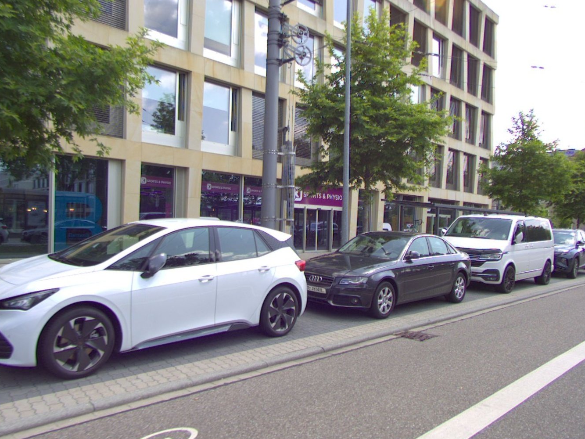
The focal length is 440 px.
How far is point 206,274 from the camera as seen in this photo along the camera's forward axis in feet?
16.7

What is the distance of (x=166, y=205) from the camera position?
1685 centimetres

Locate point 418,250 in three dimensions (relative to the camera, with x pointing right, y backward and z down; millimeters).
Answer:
(2328, -8421, 556)

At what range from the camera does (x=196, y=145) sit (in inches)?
689

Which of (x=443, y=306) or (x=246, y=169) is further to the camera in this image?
(x=246, y=169)

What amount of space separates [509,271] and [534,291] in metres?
0.96

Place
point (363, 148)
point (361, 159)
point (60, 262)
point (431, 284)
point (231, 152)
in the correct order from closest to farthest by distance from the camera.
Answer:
point (60, 262) → point (431, 284) → point (363, 148) → point (361, 159) → point (231, 152)

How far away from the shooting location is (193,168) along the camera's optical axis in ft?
56.6

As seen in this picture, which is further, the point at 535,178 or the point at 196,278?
the point at 535,178

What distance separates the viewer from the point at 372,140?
15097mm

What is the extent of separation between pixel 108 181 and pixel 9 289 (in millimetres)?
12012

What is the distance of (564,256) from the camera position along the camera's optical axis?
614 inches

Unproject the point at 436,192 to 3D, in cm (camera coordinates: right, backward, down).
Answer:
(993, -3178, -182)

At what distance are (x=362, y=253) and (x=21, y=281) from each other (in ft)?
19.7

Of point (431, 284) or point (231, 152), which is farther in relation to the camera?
point (231, 152)

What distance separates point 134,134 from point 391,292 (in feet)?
37.8

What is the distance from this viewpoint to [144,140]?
52.6ft

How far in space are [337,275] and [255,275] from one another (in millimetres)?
2227

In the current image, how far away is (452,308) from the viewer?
347 inches

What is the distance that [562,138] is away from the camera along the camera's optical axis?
25551 mm

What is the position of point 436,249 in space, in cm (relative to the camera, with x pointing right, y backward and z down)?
(307, -980, 62)

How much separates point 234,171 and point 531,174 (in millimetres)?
17253

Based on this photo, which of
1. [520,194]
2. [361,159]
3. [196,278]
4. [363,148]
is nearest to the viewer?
[196,278]
